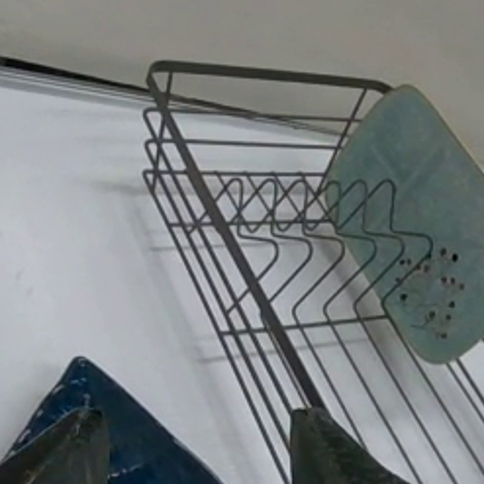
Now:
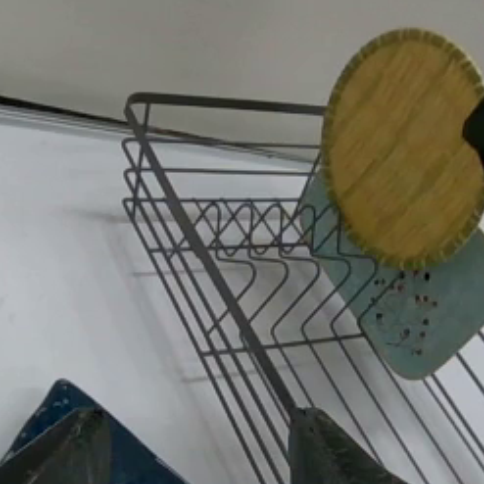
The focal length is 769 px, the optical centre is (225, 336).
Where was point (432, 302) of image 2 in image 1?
[459, 285]
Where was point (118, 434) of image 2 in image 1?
[135, 415]
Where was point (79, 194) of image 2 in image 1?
[100, 165]
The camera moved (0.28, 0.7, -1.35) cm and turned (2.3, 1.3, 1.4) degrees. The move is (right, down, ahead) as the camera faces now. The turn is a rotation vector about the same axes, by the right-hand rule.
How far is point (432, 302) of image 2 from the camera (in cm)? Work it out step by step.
In image 1: (459, 285)
Lens distortion: small
Without the rotation = (459, 285) rotated by (-2.3, -1.3, -1.4) degrees = (439, 311)
Parallax in y = 311 - 302 = 9 px, too small to triangulate
Depth ≈ 57.8 cm
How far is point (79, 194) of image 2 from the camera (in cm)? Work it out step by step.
In image 1: (100, 165)
Lens distortion: small
Without the rotation = (100, 165) rotated by (-2.3, -1.3, -1.4) degrees = (79, 200)
Parallax in y = 200 - 194 = 6 px, too small to triangulate
Depth ≈ 66.1 cm
